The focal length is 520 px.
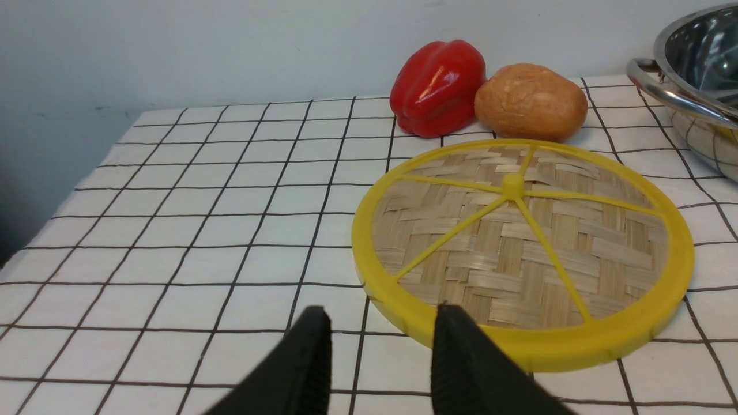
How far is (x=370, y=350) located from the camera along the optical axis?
0.970ft

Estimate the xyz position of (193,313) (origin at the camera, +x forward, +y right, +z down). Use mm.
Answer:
(330, -113, 63)

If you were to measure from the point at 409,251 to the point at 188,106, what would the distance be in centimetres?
37.2

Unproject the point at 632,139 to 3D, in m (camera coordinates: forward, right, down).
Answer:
(0.438, 0.218, -0.063)

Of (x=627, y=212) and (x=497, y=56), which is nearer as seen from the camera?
(x=627, y=212)

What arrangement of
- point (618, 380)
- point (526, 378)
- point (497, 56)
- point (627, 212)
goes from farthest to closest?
point (497, 56) > point (627, 212) > point (618, 380) > point (526, 378)

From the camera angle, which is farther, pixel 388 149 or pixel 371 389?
pixel 388 149

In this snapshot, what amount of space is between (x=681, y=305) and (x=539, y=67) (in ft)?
0.749

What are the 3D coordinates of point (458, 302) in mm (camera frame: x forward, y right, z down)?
(291, 48, 49)

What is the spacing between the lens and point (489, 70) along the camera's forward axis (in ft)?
1.804

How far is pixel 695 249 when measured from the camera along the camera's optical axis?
33.0 centimetres

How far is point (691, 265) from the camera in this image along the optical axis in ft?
0.981

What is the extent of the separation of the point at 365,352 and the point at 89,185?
1.033 feet

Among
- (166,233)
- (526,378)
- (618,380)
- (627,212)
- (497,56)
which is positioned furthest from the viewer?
(497,56)

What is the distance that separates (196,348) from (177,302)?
1.74 inches

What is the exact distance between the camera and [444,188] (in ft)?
1.194

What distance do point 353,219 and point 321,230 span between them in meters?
0.031

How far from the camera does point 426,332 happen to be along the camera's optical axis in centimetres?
28.6

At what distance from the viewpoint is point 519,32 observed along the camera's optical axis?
527mm

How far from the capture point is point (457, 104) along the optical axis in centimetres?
46.0

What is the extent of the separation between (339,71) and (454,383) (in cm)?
49.8

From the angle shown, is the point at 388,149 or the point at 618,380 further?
the point at 388,149

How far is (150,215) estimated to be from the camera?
41.6cm
